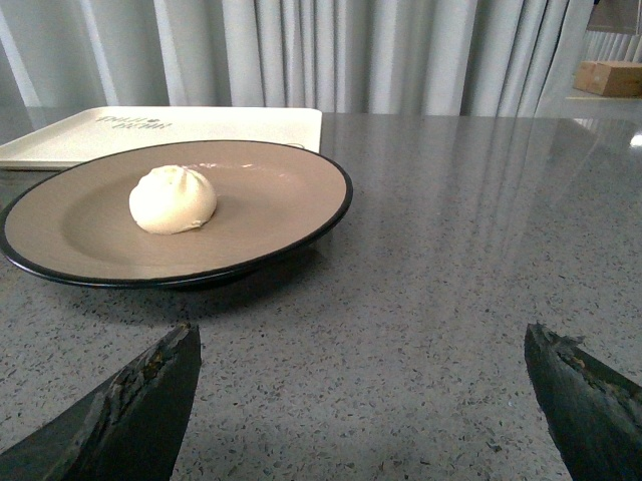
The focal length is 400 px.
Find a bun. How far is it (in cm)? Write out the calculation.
Position in the image: (173, 198)
Edge pixels: (129, 209), (213, 188)
Size in pixels = √((213 − 129)² + (209 − 188)²) = 87 px
Real size ≈ 5.6 cm
Distance = focal length × real size ÷ size in pixels = 400 × 5.6 ÷ 87 = 25.7 cm
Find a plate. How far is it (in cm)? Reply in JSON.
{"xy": [282, 215], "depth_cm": 29.3}
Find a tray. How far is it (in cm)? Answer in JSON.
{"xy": [231, 125], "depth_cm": 58.3}
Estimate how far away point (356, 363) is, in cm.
19.9
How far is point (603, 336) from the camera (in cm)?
21.7
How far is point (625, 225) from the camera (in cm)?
32.9
